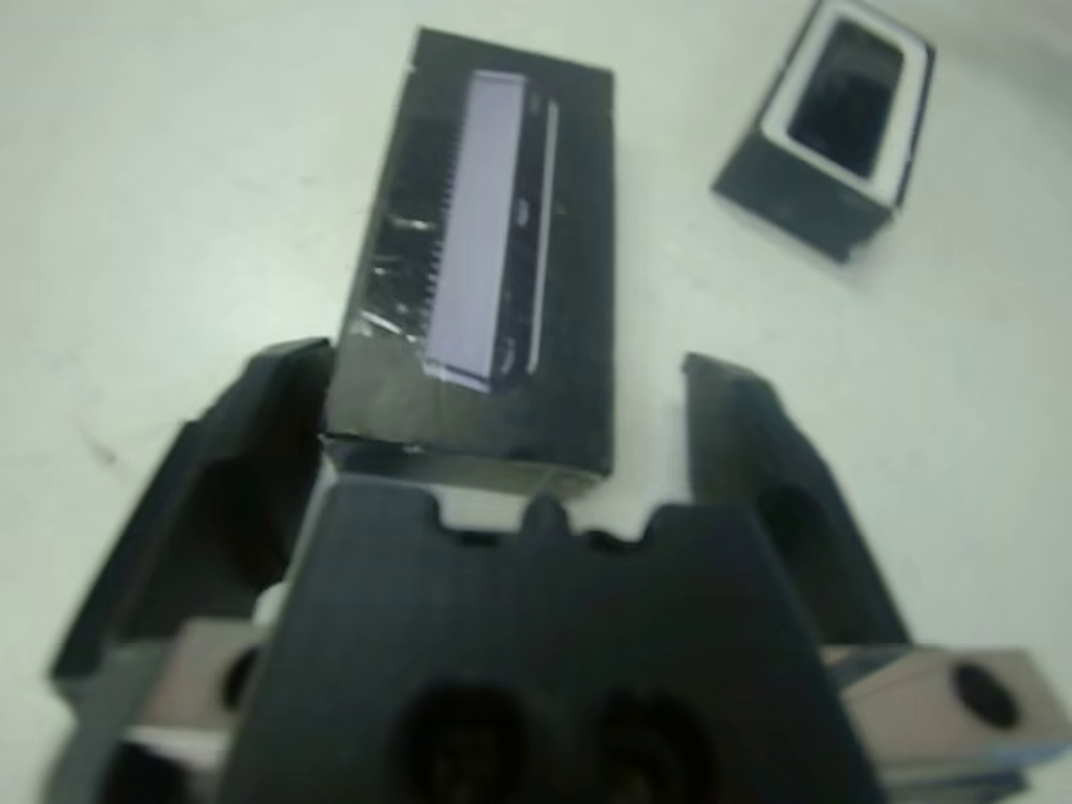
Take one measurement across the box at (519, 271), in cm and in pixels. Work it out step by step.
Real span ≈ 5.2 cm
Endpoints: (365, 247), (611, 286)
Apparent span = √((611 − 365)² + (286 − 247)²) = 249 px
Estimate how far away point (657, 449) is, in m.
0.123
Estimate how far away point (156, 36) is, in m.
0.146
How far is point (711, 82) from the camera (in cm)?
18.1
